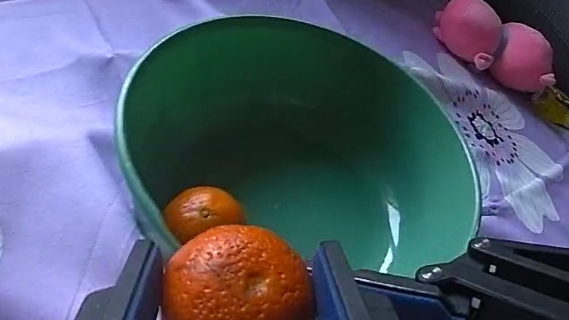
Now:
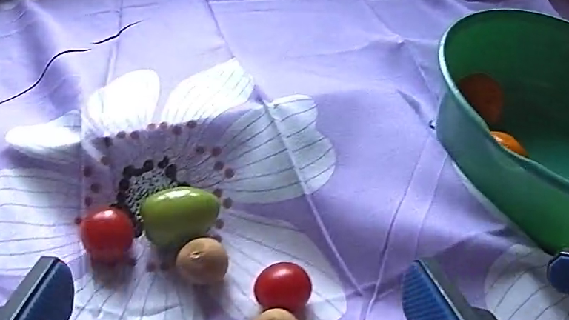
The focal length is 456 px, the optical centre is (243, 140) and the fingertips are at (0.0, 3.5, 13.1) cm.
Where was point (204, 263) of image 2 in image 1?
out of view
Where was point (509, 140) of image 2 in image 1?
[222, 197]
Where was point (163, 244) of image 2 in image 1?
out of view
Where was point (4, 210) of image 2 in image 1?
out of view
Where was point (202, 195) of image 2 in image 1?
out of view
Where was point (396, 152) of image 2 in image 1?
[70, 228]
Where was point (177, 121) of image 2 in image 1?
out of view
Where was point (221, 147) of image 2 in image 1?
out of view
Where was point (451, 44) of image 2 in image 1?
[147, 75]
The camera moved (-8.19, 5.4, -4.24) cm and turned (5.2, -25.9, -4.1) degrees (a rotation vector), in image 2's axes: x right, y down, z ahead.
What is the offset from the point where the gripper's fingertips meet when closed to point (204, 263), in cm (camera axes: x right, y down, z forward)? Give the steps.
Same point in image 1: out of view, so can't triangulate
Estimated depth ≈ 22.7 cm
Right of the camera ≈ -2.0 cm
Down from the camera ≈ 6.3 cm
Offset = (right, down, depth) - fingertips = (-2.0, 6.3, 22.7) - (0.0, 3.5, 13.1) = (-2.0, 2.8, 9.6) cm
Between the fingers? no
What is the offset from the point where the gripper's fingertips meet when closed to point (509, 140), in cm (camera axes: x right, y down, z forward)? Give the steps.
Same point in image 1: (222, 197)
Lens distortion: significant, but it mostly cancels in the depth
With the camera's turn undone = (222, 197) rotated by (-5.2, 25.9, 4.1) degrees = (434, 253)
Shift in y = 253 - 140 = 113 px
Pixels from centre = 253 - 140 = 113 px
Depth = (focal length · move down - pixels from centre · move ahead) / shift = (456 · 5.4 - 113 · (-4.24)) / 113 = (2462.4 - (-479.12)) / 113 = 2941.52 / 113 = 26.0 cm
Right of the camera ≈ 17.3 cm
Down from the camera ≈ 0.0 cm
Offset = (right, down, depth) - fingertips = (17.3, 0.0, 26.0) - (0.0, 3.5, 13.1) = (17.3, -3.5, 12.9) cm
Between the fingers? no
